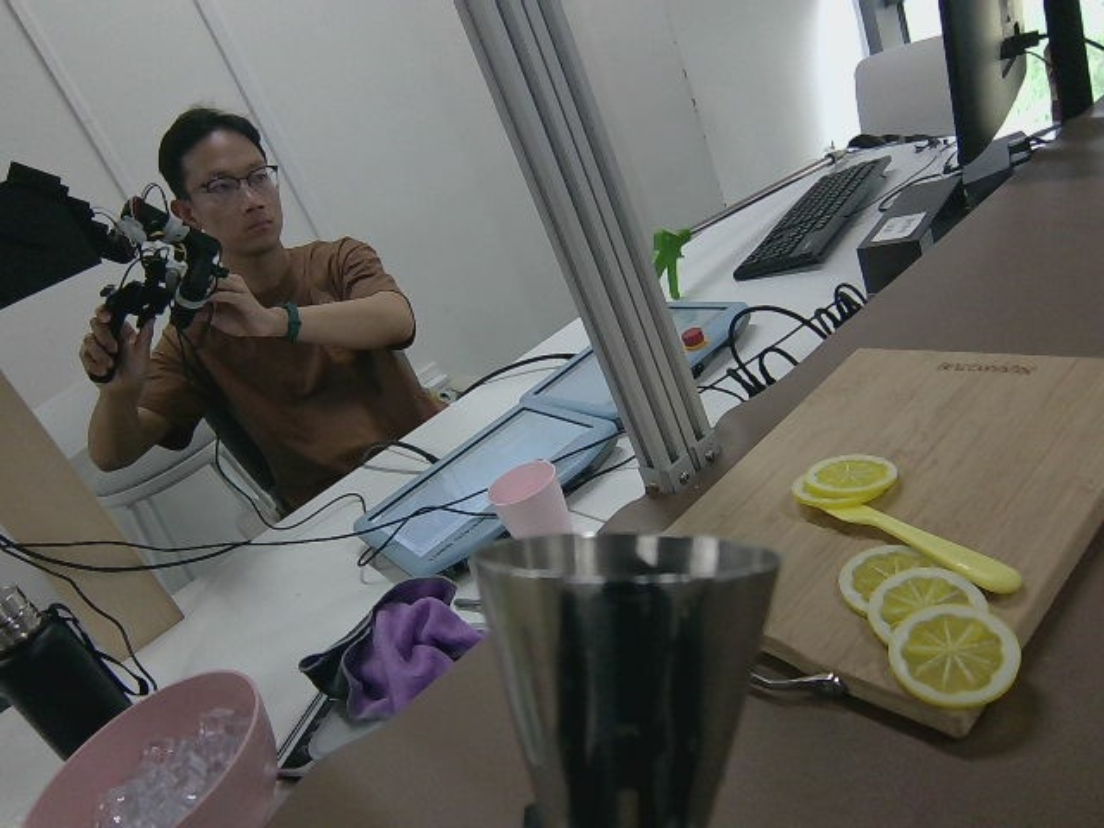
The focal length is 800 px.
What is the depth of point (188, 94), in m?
2.164
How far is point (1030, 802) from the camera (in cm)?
33.7
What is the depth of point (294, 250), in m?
1.562
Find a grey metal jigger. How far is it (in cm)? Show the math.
Pixel: (627, 637)
Endpoints: (504, 681), (747, 681)
Apparent size = 747 − 504 = 243 px
Real size ≈ 4.0 cm
Distance = focal length × real size ÷ apparent size = 800 × 4.0 ÷ 243 = 13.2 cm
